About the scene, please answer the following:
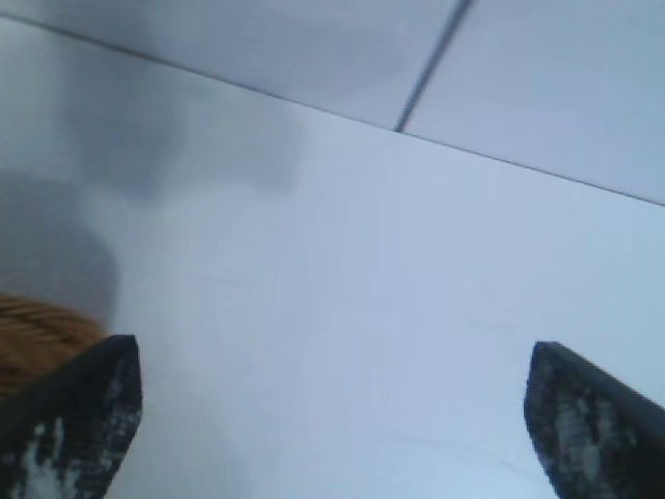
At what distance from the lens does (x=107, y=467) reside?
4.16 inches

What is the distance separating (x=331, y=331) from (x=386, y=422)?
62 millimetres

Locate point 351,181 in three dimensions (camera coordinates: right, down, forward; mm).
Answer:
(10, -36, 339)

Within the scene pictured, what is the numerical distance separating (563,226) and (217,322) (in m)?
0.23

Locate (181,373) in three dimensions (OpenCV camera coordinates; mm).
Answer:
(-91, 80, 315)

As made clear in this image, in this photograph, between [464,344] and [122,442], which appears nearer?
[122,442]

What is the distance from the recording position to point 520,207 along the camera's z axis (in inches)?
13.47

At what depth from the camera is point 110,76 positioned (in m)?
0.34

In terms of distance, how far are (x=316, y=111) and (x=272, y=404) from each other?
0.605 ft

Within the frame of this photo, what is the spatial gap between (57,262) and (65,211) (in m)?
0.03

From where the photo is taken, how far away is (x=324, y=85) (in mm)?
317

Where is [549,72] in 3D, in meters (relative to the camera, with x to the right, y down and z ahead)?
(0.102, -0.079, 0.258)

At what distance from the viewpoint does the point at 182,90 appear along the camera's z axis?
0.34 meters

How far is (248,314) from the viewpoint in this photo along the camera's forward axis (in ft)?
1.06

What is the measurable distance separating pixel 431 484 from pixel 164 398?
0.537ft

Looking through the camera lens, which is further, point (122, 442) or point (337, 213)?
point (337, 213)

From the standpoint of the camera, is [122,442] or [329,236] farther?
[329,236]

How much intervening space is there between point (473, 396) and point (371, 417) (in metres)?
0.06

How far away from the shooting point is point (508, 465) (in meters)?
0.32

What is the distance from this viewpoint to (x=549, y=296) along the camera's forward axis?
1.097 feet

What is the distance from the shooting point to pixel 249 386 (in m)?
0.32
